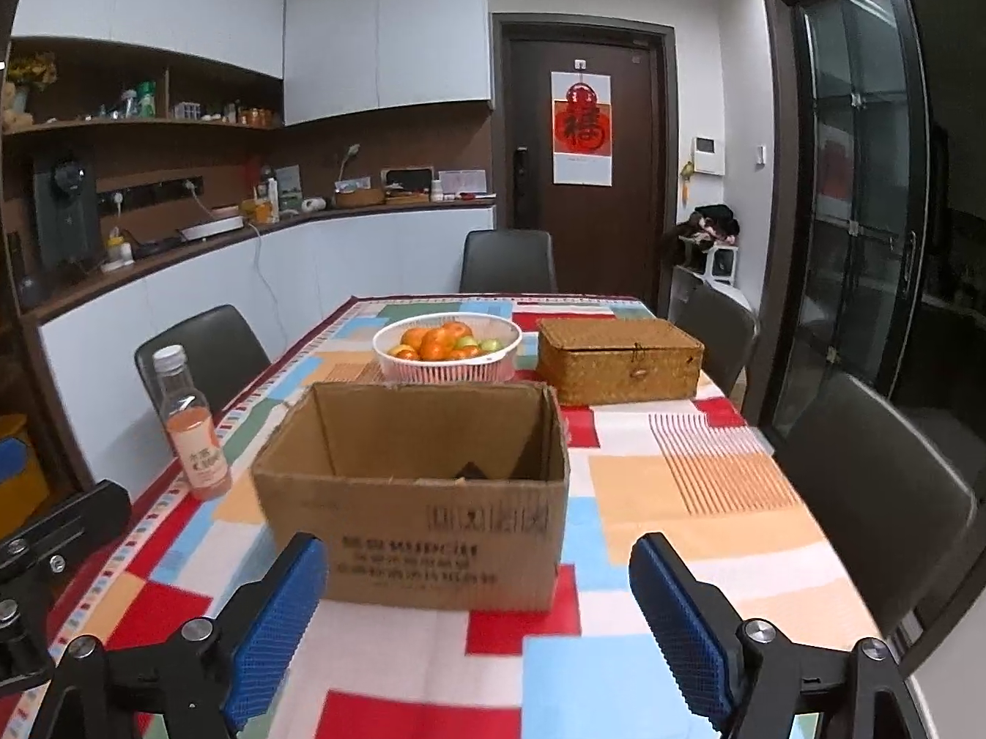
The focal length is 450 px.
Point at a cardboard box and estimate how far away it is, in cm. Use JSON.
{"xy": [363, 466], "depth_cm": 46.4}
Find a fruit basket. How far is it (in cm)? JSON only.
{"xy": [494, 367], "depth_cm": 69.4}
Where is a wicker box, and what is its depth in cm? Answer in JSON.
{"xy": [595, 360], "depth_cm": 65.1}
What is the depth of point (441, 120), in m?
1.960
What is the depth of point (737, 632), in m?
0.072
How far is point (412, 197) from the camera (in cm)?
202.1
